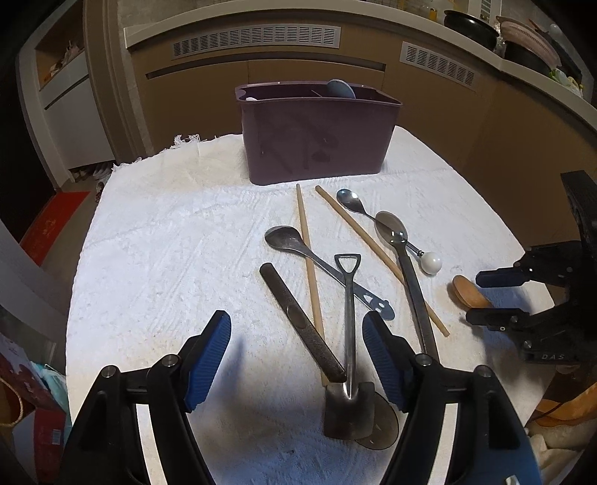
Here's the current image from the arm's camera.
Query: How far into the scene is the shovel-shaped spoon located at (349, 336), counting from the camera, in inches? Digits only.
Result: 6.3
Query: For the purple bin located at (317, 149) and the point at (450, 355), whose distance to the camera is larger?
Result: purple bin located at (317, 149)
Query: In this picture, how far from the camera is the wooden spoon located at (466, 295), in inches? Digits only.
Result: 6.6
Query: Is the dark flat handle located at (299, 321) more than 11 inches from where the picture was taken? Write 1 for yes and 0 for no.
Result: 0
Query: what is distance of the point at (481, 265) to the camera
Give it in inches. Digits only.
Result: 8.1
